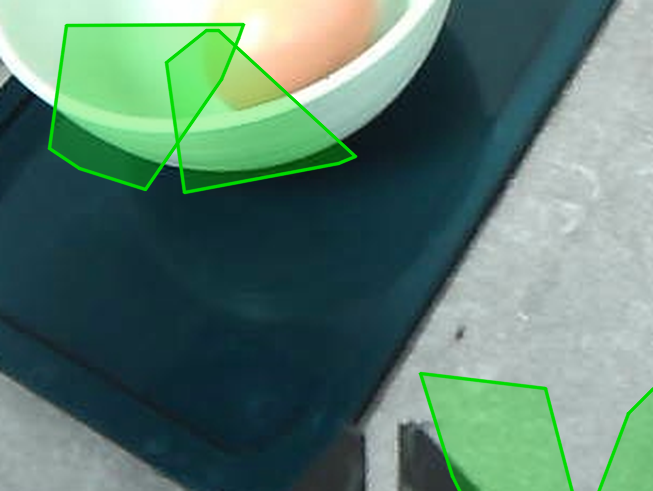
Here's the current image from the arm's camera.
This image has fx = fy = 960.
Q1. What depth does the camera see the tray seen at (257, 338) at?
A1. 10.5 in.

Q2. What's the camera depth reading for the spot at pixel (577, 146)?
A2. 10.9 in.

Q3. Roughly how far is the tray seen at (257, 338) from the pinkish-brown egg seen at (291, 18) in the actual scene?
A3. 3.5 in.

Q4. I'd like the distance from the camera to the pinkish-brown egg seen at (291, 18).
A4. 10.4 in.

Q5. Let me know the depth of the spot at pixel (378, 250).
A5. 10.7 in.

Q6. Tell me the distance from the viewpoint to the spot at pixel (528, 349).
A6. 10.0 in.

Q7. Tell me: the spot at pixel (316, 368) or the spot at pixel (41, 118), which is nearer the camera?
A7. The spot at pixel (316, 368).

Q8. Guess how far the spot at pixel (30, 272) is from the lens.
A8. 11.5 in.

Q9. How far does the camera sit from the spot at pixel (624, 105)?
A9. 11.1 in.

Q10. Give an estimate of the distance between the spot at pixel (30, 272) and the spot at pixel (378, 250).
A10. 4.1 in.

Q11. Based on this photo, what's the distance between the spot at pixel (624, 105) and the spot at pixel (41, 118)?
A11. 7.3 in.

